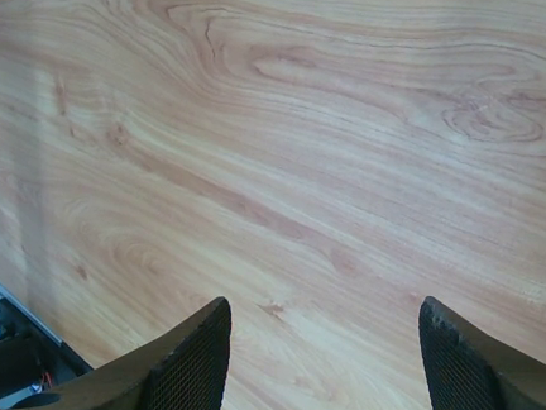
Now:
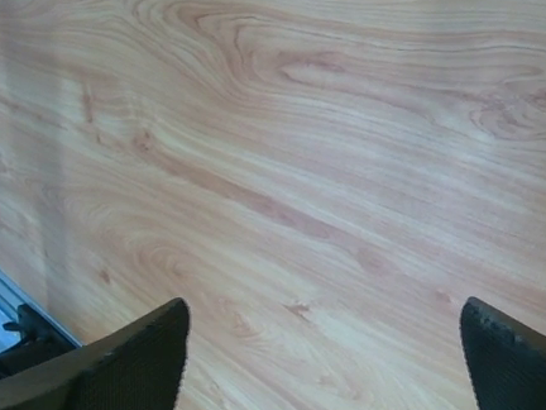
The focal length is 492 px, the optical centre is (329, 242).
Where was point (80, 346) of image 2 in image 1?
[60, 342]
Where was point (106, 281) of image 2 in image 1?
[83, 277]
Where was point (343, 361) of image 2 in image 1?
[318, 362]
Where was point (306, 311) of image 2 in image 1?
[281, 312]
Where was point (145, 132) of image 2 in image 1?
[118, 126]
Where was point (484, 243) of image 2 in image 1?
[458, 247]
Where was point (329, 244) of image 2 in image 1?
[302, 245]
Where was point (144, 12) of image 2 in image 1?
[114, 1]
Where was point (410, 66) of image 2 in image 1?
[382, 63]
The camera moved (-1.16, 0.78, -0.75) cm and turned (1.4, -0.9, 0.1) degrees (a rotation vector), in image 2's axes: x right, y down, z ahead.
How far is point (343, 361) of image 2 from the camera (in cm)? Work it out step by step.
In image 1: (318, 362)
Lens distortion: small
Without the rotation = (318, 362) rotated by (-1.4, 0.9, -0.1) degrees = (326, 375)
Parallax in x = 326 - 343 = -17 px
Pixels from centre = 326 - 329 = -3 px
Depth = (focal length × move right - pixels from centre × move ahead) / parallax = (492 × (-1.16) - (-3) × (-0.75)) / (-17) = (-570.72 - 2.25) / (-17) = -572.97 / (-17) = 33.7 cm
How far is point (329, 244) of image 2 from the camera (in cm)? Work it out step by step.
In image 1: (302, 245)
Lens distortion: small
Without the rotation = (302, 245) rotated by (-1.4, 0.9, -0.1) degrees = (310, 257)
Parallax in x = 310 - 329 = -19 px
Pixels from centre = 310 - 329 = -19 px
Depth = (focal length × move right - pixels from centre × move ahead) / parallax = (492 × (-1.16) - (-19) × (-0.75)) / (-19) = (-570.72 - 14.25) / (-19) = -584.97 / (-19) = 30.8 cm
